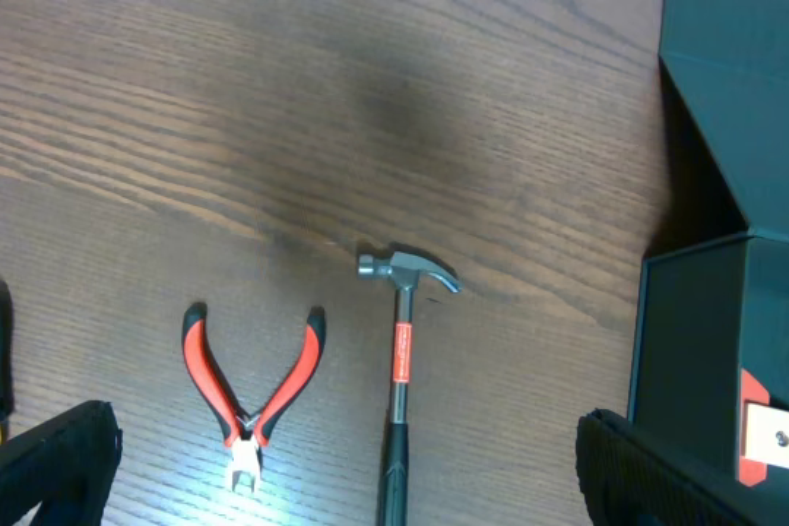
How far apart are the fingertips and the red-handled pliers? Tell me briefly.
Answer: About 20.1 centimetres straight-line.
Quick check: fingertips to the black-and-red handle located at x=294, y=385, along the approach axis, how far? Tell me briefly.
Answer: Roughly 14.8 centimetres ahead of the tips.
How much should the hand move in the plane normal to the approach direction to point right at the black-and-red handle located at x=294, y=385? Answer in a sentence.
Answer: Move the gripper 3.3 centimetres to the left and 11.4 centimetres down.
